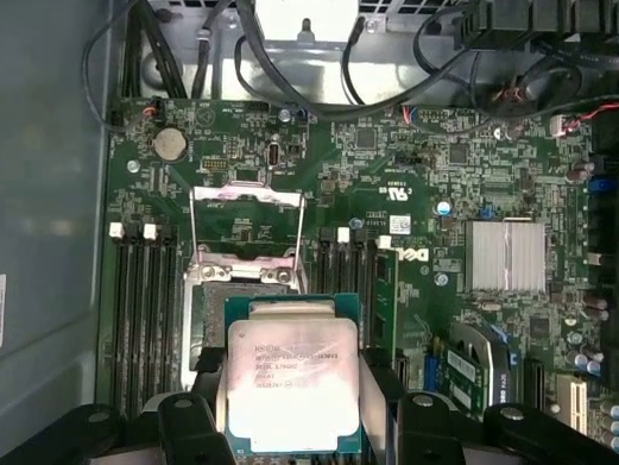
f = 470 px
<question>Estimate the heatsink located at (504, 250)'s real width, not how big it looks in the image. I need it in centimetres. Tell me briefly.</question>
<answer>Approximately 4.5 centimeters.</answer>
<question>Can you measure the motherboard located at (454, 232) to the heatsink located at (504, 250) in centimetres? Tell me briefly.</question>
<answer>Roughly 3.0 centimeters.</answer>
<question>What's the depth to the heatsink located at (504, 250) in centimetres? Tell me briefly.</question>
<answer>The heatsink located at (504, 250) sits about 28.0 centimeters away.</answer>
